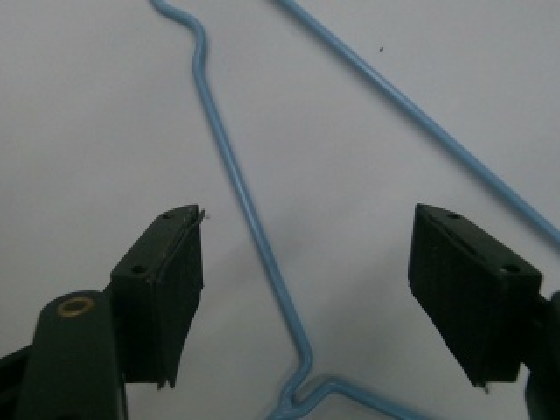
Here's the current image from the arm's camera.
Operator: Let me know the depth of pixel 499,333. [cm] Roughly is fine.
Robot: 7
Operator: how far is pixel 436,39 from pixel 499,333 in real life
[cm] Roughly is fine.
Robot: 14
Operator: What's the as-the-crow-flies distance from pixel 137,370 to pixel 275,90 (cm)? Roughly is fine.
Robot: 12
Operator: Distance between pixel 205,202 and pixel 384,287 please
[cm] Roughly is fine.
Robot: 8
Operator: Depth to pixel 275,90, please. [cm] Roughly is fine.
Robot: 16
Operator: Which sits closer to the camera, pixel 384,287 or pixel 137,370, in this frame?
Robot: pixel 137,370
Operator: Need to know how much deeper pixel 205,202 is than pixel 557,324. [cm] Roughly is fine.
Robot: 9
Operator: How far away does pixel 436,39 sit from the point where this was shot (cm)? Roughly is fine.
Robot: 16
